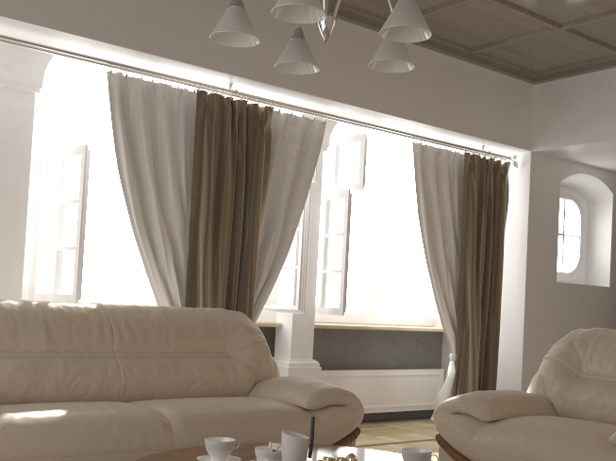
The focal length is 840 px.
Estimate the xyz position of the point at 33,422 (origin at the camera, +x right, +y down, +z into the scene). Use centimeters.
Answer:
(-102, 72, 314)

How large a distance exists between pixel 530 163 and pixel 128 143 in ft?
11.4

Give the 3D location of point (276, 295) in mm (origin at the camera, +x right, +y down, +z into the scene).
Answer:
(-235, 495, 6343)

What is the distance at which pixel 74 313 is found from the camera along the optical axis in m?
3.94

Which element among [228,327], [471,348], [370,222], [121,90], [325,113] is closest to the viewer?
[228,327]

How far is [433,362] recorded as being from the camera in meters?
7.34

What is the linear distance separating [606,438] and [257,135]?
9.57 feet

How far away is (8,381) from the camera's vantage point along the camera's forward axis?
3.55 metres

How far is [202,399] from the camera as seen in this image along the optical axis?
386 centimetres

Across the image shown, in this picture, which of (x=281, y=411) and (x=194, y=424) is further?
(x=281, y=411)

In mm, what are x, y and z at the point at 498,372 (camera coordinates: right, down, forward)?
(1592, 1189, 6875)

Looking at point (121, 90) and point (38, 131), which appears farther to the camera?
point (38, 131)

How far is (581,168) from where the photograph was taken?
7.27m

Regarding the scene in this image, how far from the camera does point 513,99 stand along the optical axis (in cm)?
673

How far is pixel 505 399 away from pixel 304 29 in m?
2.78

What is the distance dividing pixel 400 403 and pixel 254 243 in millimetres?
2436

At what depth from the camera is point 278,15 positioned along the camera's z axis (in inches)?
102

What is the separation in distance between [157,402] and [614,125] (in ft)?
13.8

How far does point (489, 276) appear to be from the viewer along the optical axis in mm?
6638

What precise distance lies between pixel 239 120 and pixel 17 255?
1.55m

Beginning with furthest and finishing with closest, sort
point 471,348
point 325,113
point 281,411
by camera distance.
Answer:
point 471,348 → point 325,113 → point 281,411

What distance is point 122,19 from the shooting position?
185 inches

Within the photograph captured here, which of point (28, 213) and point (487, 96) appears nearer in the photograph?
point (28, 213)
